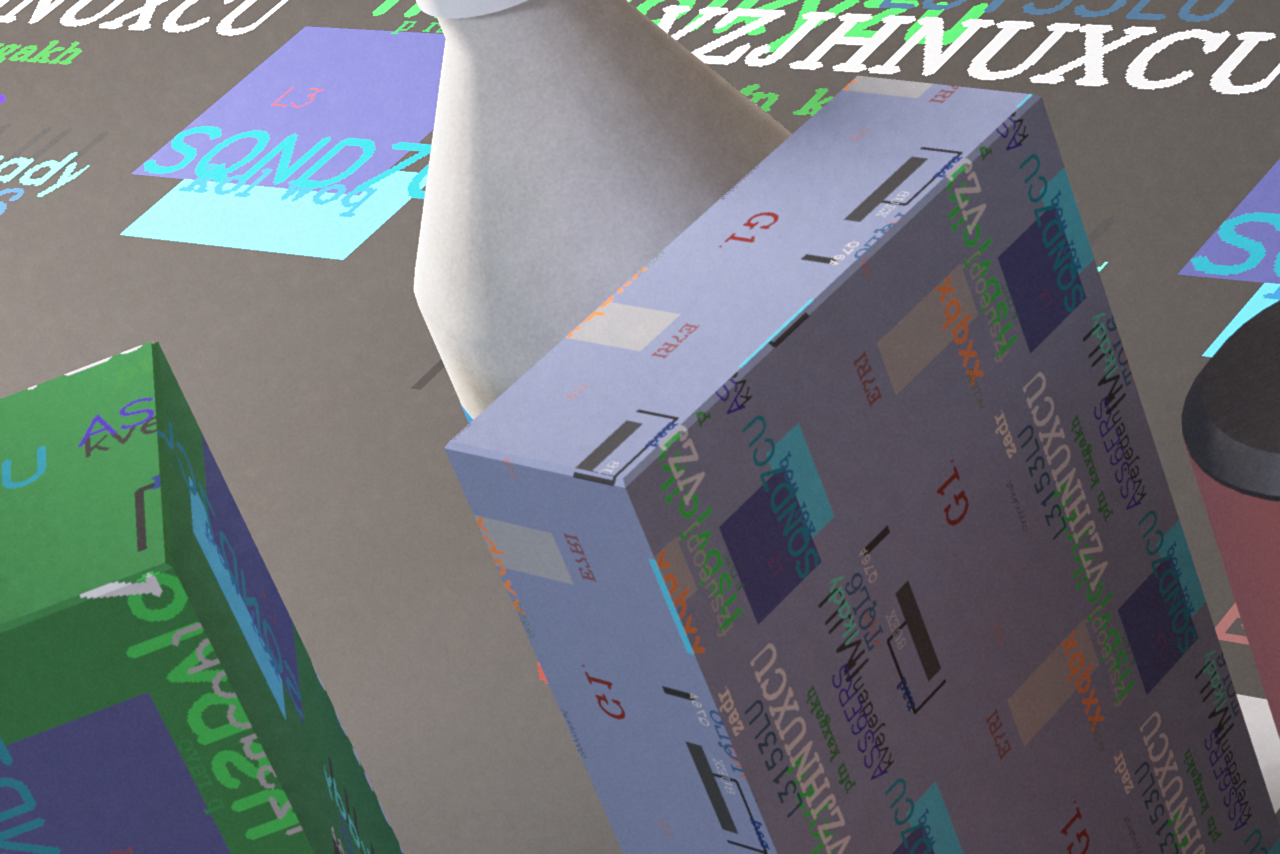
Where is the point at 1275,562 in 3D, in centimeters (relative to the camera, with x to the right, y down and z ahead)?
(8.7, 1.9, 52.6)

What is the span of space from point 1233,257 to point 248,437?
0.237 m

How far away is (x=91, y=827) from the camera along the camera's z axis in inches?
21.41

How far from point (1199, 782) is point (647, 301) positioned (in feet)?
0.434

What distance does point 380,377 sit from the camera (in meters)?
0.906

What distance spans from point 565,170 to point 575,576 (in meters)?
0.090

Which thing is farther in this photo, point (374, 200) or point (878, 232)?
point (374, 200)

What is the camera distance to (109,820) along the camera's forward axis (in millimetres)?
544

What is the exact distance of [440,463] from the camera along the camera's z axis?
2.833 ft

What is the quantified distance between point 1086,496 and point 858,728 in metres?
0.057

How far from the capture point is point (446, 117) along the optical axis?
23.89 inches

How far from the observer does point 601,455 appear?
0.514m

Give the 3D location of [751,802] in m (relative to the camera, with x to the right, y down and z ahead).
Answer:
(0.016, 0.052, 0.535)

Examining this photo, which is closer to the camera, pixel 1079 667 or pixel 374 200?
pixel 1079 667

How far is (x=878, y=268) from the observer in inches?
21.13

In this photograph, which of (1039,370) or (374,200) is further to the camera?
(374,200)

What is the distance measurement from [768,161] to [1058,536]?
0.071 meters

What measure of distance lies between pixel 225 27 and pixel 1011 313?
0.586 metres

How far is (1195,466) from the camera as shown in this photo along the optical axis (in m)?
0.533

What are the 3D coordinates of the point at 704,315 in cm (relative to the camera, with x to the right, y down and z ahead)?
(0.9, -1.6, 53.6)

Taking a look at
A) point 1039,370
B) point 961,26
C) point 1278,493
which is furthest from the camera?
point 961,26

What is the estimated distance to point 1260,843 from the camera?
0.624m

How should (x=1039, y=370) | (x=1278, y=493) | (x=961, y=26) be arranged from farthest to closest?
(x=961, y=26) > (x=1039, y=370) > (x=1278, y=493)
